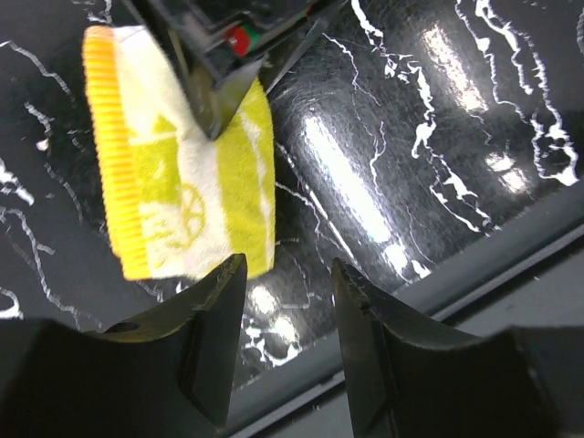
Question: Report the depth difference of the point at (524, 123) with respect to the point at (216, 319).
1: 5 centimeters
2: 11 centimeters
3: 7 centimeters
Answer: 2

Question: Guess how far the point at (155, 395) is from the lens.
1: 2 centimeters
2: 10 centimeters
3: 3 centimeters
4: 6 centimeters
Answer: 4

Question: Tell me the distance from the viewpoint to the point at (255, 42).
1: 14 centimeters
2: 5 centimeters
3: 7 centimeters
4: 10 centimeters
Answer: 4

